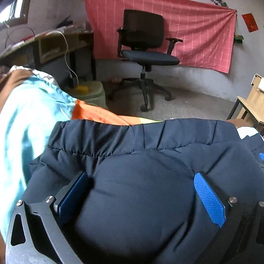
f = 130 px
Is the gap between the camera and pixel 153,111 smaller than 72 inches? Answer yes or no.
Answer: yes
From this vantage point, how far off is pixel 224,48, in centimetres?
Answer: 104.0 centimetres
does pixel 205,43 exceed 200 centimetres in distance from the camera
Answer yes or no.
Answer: no
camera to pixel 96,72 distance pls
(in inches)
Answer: 56.7 inches
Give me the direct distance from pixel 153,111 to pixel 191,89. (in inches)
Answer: 33.8 inches
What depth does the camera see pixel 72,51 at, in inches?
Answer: 27.9 inches
